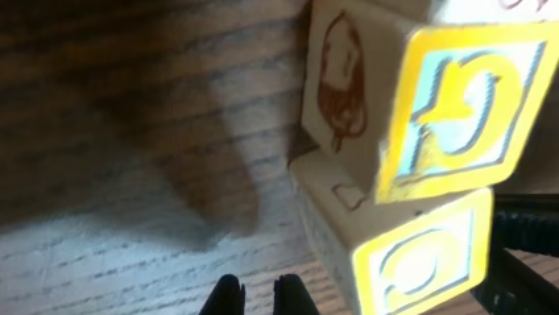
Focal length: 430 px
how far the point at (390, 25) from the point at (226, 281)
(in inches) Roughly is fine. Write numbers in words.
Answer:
two inches
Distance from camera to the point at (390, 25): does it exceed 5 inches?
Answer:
no
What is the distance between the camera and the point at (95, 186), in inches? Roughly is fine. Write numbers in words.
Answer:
three inches
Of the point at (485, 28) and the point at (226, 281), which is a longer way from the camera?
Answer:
the point at (226, 281)
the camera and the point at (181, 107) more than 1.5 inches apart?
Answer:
yes
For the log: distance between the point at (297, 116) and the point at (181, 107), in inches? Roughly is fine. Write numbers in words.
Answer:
one inch
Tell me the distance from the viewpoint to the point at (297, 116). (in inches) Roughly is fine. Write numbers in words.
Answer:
four inches
